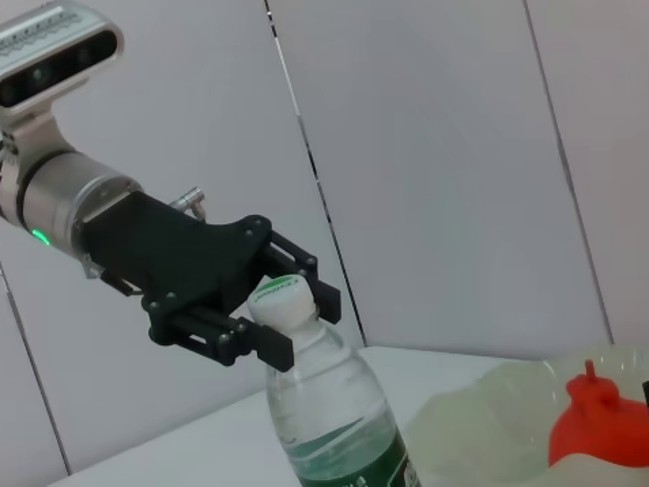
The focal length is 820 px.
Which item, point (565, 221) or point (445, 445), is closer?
point (445, 445)

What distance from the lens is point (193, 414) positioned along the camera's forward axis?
0.993 meters

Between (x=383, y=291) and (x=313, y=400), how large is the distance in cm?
59.1

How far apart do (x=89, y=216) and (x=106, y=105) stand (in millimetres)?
523

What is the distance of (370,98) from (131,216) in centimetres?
52.6

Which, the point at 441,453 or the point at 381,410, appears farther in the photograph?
the point at 441,453

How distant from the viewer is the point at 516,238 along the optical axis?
82.3cm

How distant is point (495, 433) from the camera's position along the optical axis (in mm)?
617

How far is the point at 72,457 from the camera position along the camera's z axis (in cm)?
92.9

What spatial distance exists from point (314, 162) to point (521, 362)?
484mm

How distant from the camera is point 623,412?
50.7 centimetres

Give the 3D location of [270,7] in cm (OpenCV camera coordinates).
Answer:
(-6.9, -29.7, 104.2)

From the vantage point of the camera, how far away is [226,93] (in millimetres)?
1017

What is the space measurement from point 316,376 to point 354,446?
0.044 meters

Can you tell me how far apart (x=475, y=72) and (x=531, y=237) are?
16.8cm

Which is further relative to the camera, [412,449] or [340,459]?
[412,449]

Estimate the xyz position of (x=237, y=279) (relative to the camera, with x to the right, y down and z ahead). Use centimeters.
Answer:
(-4.6, 1.9, 43.5)

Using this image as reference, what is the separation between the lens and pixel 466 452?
1.943 ft

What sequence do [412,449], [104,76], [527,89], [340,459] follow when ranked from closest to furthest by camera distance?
1. [340,459]
2. [412,449]
3. [527,89]
4. [104,76]

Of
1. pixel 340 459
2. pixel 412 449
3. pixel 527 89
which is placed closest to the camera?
pixel 340 459

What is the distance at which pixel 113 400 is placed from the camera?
0.952 meters

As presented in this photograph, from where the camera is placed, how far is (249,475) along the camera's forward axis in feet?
2.459

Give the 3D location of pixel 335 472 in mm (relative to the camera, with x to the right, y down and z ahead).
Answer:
(6, 126, 454)
